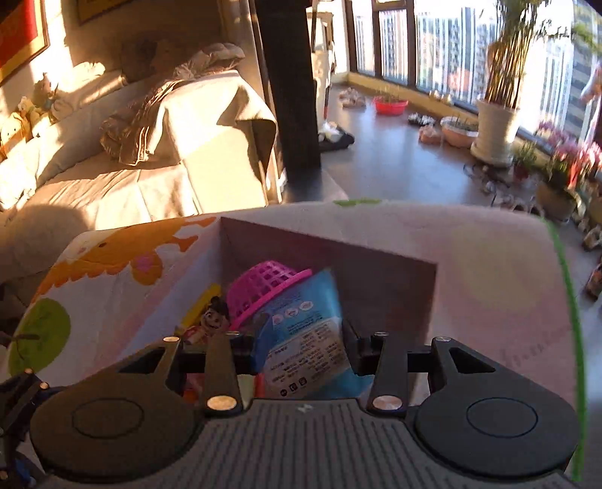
The surface at (447, 88) lies at a distance from the surface at (324, 82) of about 1.51 m.
Given the surface at (447, 88) and the surface at (336, 361), the farther one from the lens is the surface at (447, 88).
Looking through the camera, the surface at (149, 83) is about 1.01 m away.
The surface at (400, 192) lies at roughly 1.37 m from the camera.
